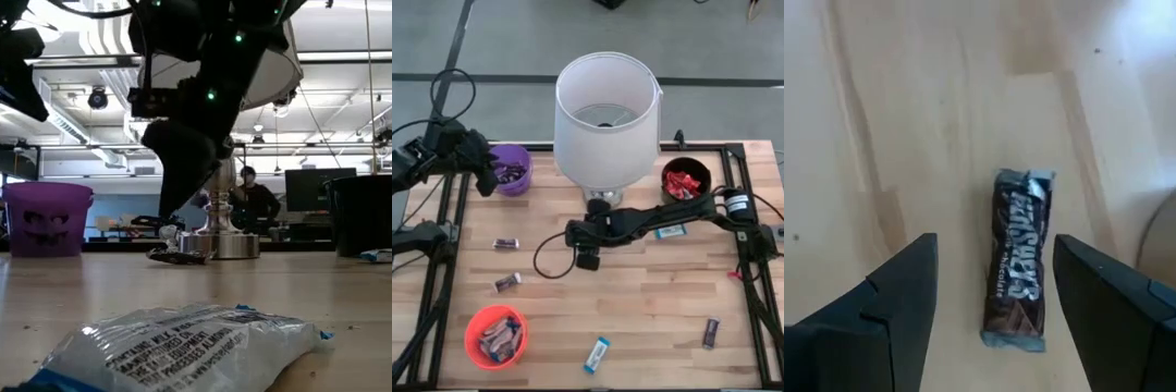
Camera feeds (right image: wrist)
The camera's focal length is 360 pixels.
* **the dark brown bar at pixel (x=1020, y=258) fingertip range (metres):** 0.053
